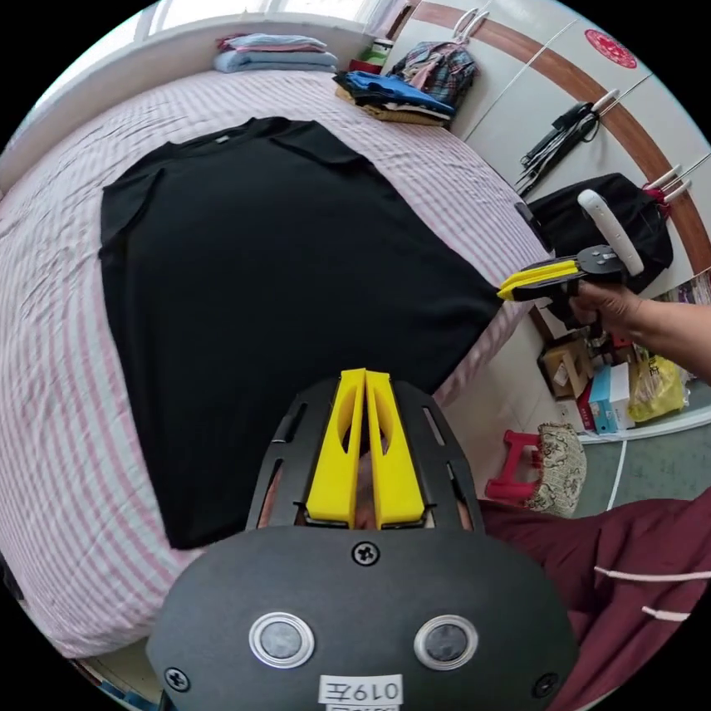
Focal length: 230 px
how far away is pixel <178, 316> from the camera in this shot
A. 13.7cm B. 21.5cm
B.
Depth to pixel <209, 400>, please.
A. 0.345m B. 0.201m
B.
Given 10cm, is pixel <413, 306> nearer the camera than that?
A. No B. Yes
A.
